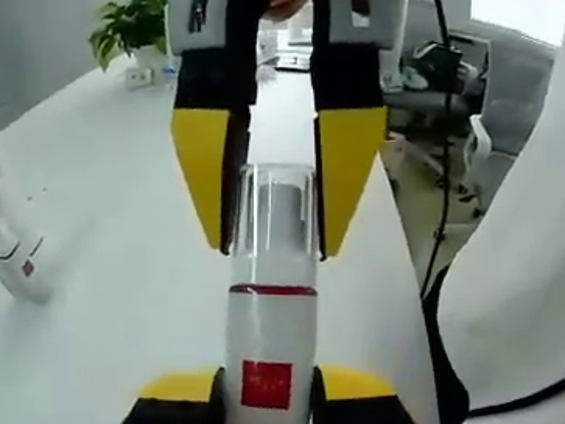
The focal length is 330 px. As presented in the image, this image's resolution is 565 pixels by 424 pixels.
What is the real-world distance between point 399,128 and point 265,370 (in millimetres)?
1907

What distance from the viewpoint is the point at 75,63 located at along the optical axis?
2.14 meters

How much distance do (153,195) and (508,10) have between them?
274.6 cm

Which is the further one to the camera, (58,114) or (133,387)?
(58,114)

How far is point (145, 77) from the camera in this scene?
34.73 inches

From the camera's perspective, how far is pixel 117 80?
3.387 feet

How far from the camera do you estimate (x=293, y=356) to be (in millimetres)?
95

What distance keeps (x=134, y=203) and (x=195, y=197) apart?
1.254 ft

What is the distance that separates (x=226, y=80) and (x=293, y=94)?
2.266 feet

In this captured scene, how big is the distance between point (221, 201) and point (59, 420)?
0.28m

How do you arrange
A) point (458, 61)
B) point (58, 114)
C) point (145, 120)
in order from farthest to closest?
point (458, 61)
point (58, 114)
point (145, 120)

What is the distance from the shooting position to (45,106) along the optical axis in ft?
3.04

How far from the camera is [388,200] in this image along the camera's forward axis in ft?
1.40

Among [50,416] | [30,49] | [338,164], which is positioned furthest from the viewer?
[30,49]

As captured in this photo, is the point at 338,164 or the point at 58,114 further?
the point at 58,114

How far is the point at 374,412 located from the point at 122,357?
10.52 inches

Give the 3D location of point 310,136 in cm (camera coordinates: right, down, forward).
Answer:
(5.0, -13.4, 57.3)

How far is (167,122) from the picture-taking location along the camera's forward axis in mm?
663

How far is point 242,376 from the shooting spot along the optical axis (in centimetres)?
9.1

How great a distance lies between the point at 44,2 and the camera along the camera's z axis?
69.01 inches

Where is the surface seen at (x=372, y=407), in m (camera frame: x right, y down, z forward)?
(0.025, 0.052, 0.075)

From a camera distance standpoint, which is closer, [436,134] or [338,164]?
[338,164]

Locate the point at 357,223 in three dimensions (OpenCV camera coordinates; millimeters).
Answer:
(91, 14, 392)
